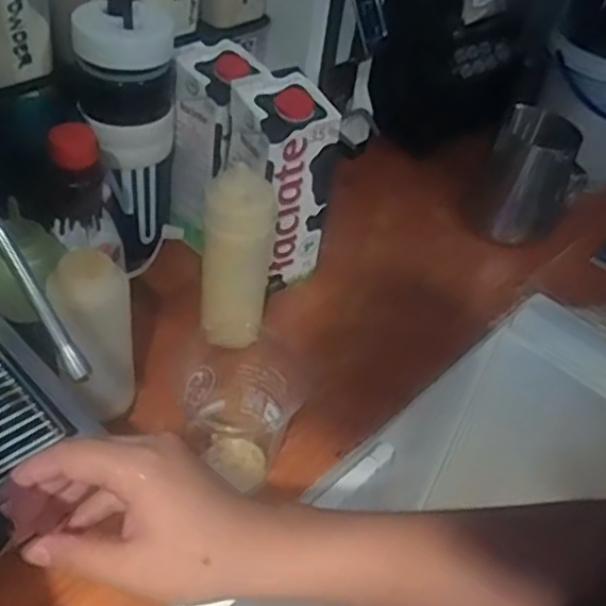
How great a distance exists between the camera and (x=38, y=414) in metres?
0.467

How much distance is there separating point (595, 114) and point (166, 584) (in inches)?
29.53

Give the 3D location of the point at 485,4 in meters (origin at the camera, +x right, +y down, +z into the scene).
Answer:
(0.215, -0.353, 0.872)

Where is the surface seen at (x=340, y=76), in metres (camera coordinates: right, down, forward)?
(0.043, -0.261, 0.838)

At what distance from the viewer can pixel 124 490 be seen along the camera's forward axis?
1.161 feet

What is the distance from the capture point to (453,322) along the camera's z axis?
739mm

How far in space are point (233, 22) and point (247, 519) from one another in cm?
56.7

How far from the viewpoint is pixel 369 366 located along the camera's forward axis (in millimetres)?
684

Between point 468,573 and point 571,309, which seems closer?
point 468,573

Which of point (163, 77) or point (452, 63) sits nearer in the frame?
point (163, 77)

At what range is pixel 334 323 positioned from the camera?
711 mm

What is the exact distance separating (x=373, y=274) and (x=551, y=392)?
270mm

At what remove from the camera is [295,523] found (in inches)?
15.05

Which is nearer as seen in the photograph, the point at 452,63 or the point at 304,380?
the point at 304,380

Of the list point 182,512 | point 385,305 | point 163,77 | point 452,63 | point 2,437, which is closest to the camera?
point 182,512

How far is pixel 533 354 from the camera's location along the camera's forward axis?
0.832 meters

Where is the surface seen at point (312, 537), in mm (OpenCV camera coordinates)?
(5, 122, 377)

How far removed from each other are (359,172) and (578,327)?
1.032 ft

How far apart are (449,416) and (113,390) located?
0.492m

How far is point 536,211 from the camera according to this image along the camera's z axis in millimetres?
805

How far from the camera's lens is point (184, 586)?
0.355 m

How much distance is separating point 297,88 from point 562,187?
1.020 feet

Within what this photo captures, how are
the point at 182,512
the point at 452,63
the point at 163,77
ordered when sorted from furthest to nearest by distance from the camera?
1. the point at 452,63
2. the point at 163,77
3. the point at 182,512
